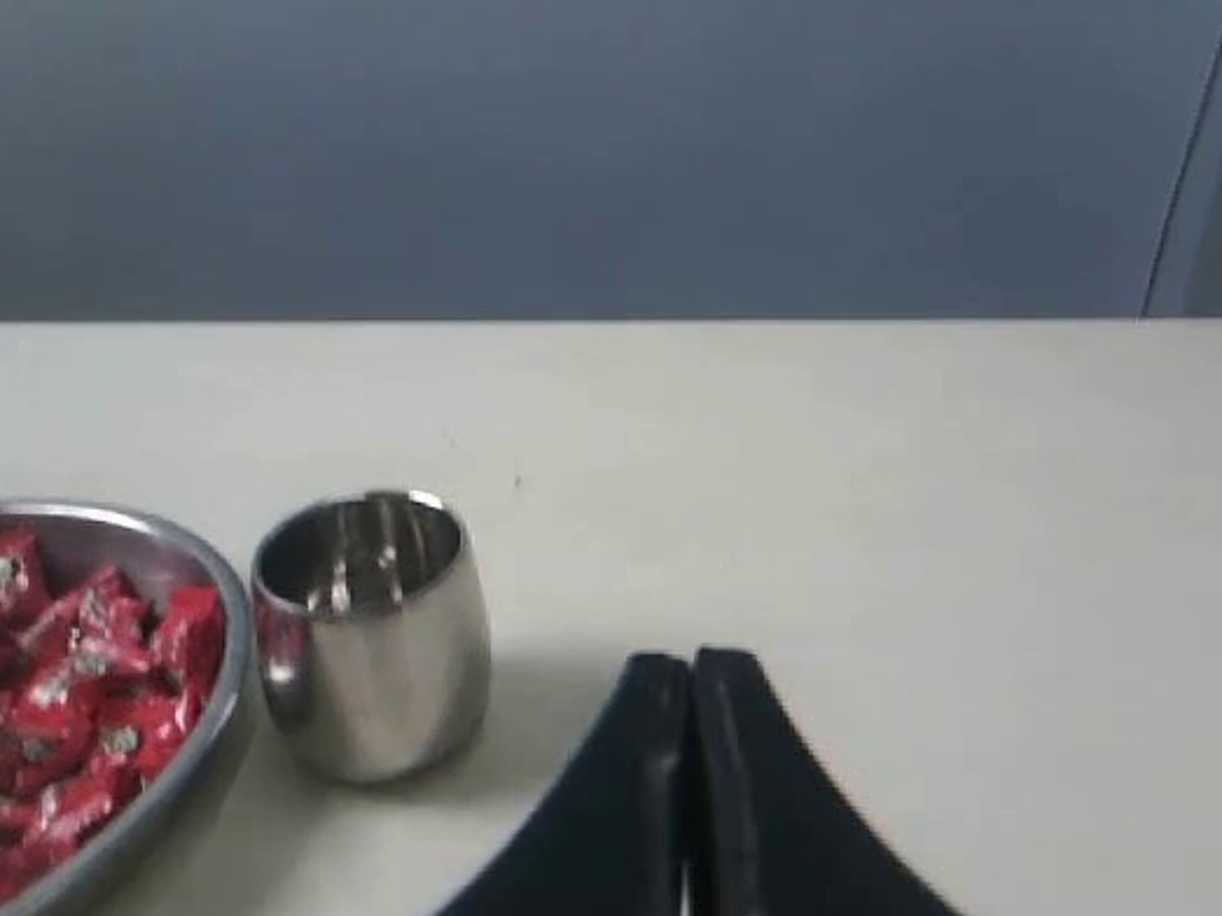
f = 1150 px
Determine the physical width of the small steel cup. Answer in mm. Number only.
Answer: 70
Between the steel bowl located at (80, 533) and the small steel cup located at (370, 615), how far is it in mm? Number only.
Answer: 186
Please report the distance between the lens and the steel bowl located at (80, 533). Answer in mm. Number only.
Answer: 458
